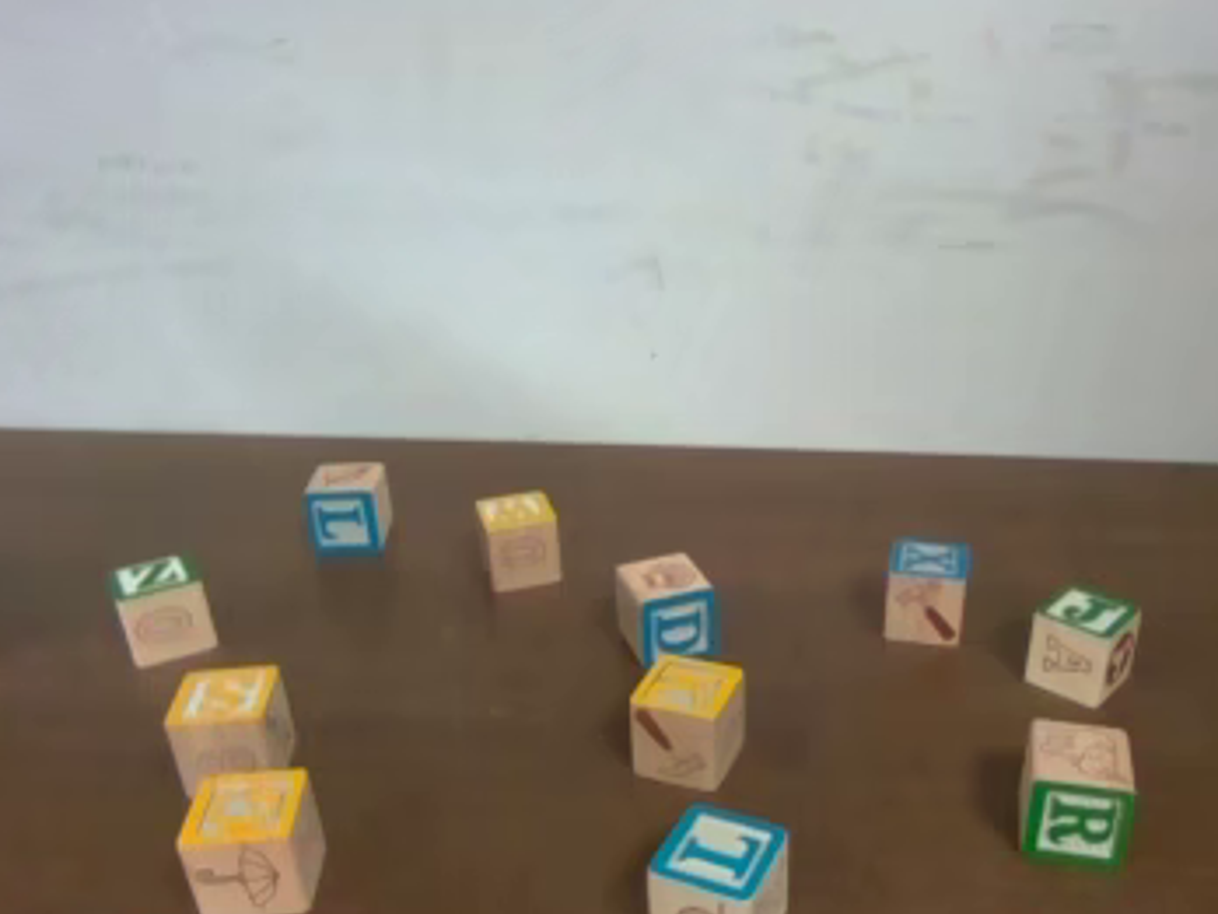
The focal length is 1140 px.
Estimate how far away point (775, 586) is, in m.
0.502
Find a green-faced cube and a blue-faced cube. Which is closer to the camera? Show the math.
Green-faced cube: at (1076, 779), depth ≈ 34.0 cm
Blue-faced cube: at (344, 495), depth ≈ 51.1 cm
Comparison: 34.0 < 51.1
Closer to the camera: green-faced cube
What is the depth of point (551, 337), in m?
0.613
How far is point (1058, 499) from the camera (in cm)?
58.8
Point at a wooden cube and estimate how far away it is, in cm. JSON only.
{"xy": [253, 842], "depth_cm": 31.5}
